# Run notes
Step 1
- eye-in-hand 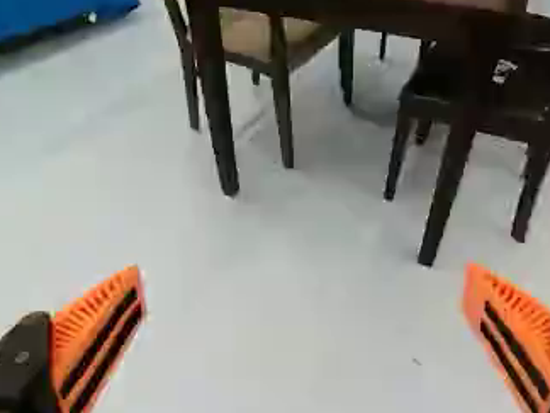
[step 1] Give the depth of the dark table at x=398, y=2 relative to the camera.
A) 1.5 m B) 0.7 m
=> B
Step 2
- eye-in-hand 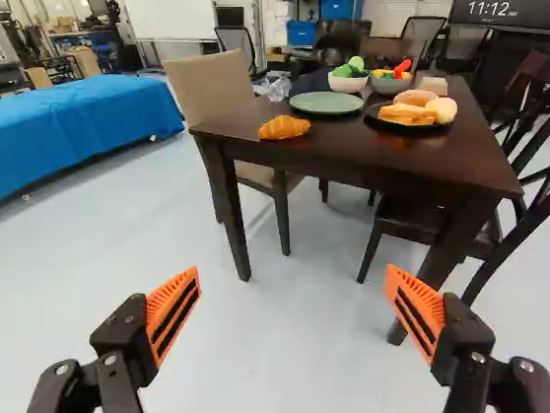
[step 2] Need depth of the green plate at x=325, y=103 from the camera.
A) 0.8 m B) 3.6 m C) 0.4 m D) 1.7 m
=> A
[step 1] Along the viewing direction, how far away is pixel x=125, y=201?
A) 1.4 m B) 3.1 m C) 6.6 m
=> A
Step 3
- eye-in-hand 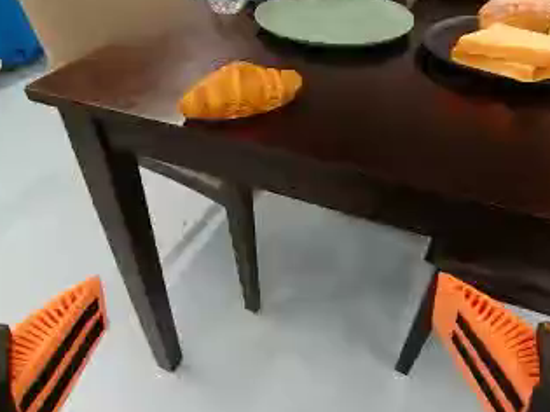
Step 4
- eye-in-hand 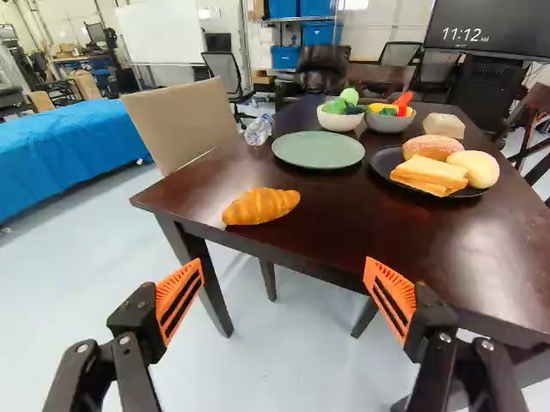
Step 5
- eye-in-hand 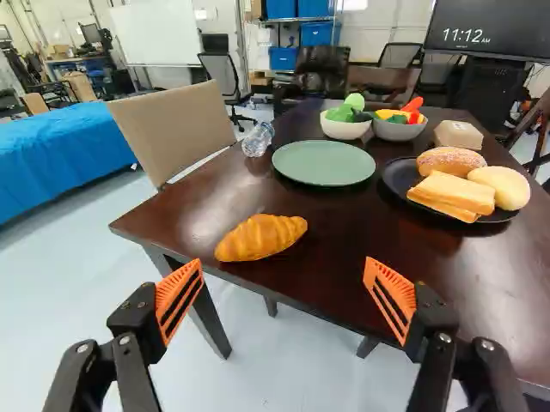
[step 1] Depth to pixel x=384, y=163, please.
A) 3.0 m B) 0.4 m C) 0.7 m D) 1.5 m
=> D
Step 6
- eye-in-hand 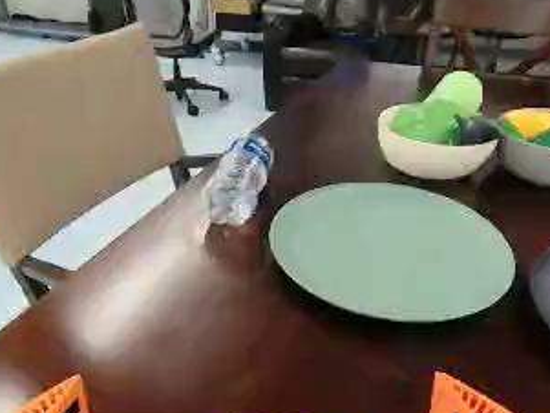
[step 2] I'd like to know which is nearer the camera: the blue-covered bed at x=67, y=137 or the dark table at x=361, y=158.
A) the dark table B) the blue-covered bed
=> A
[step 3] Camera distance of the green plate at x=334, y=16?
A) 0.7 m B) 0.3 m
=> A
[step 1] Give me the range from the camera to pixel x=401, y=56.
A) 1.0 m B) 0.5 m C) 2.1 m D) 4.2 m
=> C
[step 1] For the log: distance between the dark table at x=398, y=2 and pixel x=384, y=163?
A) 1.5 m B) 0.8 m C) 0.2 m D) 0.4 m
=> B
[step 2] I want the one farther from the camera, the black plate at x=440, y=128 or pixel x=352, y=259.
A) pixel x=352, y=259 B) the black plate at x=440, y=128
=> A
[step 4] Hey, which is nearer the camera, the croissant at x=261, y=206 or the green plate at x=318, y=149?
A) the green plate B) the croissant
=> B
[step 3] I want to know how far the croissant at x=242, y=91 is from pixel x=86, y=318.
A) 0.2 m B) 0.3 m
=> B
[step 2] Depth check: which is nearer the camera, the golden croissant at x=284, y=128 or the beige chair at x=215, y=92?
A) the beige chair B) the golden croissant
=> B
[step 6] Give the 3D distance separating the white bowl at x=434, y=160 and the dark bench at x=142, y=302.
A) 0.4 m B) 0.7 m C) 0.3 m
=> A
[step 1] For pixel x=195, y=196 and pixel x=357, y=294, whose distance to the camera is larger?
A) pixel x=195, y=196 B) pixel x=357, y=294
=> A
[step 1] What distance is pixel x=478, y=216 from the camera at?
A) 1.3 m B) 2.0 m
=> A
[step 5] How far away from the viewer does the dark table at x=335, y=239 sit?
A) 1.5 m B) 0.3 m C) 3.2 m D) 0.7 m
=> B
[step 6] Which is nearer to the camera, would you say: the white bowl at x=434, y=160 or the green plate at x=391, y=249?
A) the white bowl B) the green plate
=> B
